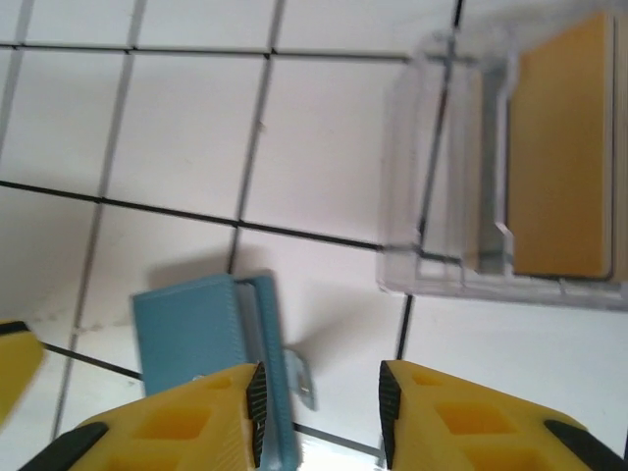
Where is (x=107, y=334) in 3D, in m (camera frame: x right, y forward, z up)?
(-0.128, 0.239, -0.059)

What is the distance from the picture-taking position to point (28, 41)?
27.7 centimetres

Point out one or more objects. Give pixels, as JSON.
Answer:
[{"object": "clear box", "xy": [442, 166]}]

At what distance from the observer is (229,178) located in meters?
0.224

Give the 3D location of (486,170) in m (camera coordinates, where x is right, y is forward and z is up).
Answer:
(0.071, 0.158, 0.029)

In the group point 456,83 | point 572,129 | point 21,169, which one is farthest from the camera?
point 21,169

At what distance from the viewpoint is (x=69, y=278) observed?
0.251 metres

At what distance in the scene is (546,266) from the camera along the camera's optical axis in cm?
13.3

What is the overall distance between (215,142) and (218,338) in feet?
0.369

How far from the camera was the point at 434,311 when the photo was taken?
0.188 m

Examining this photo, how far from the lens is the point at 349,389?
19.6 cm

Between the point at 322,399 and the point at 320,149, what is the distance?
0.132 m

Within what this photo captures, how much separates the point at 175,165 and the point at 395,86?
0.136m

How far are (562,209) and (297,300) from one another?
128 mm

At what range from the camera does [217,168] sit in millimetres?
227

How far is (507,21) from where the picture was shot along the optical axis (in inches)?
7.44

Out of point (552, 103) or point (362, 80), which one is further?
point (362, 80)

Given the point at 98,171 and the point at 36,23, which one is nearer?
the point at 98,171
